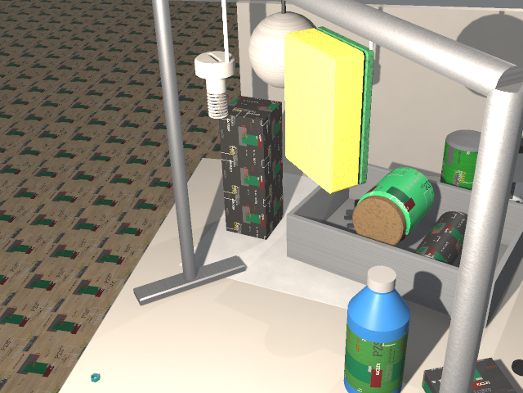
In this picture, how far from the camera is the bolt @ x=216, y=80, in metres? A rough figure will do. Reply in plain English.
Approximately 0.61 m.
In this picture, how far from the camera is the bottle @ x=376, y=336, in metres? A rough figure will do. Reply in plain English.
Approximately 0.69 m.
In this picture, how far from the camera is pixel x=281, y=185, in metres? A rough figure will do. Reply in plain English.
Approximately 1.04 m.
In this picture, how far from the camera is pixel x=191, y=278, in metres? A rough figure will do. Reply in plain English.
Approximately 0.93 m.
